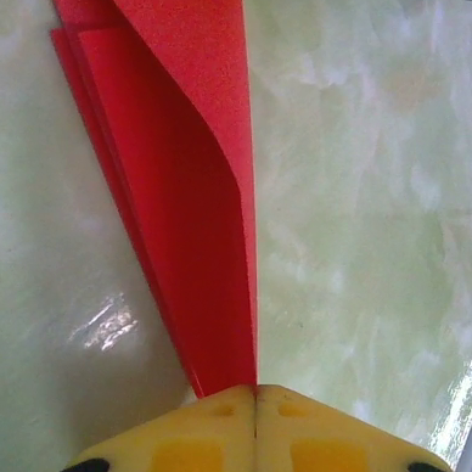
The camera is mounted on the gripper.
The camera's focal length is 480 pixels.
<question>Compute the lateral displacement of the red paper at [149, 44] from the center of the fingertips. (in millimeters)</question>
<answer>19 mm left</answer>
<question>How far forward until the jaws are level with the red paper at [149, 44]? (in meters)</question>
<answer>0.017 m</answer>
